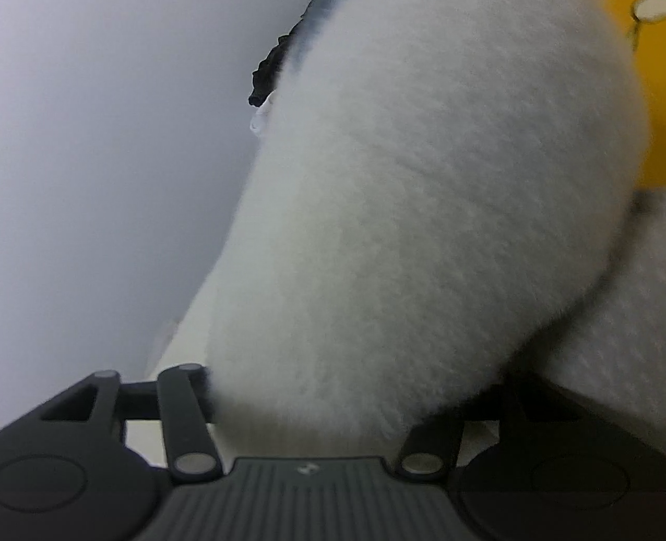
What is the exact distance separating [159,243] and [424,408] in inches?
39.25

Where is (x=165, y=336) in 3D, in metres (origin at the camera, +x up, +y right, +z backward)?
(-0.194, -0.487, -1.044)

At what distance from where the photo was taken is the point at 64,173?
804 millimetres

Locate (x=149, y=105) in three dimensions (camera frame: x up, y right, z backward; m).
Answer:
(0.405, -0.446, -0.810)

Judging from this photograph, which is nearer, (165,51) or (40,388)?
(165,51)

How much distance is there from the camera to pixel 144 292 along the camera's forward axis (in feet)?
3.225

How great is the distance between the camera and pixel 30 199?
795mm

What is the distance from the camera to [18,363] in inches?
37.17

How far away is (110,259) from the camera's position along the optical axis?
0.924 m

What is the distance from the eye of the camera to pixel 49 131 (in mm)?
751

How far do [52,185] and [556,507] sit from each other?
1110 mm

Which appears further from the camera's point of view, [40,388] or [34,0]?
[40,388]

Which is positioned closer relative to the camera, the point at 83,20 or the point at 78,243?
the point at 83,20

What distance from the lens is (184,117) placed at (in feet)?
2.780

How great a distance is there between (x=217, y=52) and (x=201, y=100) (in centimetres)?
12.9

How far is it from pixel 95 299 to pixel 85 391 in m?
1.073

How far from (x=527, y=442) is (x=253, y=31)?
1.003m

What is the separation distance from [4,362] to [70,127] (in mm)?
827

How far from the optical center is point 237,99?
869 millimetres

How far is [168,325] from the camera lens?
3.400ft

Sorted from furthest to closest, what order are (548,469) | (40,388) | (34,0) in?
(40,388) → (34,0) → (548,469)

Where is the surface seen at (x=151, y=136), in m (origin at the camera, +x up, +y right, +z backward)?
(0.330, -0.446, -0.841)

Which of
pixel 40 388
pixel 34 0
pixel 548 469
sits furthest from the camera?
pixel 40 388
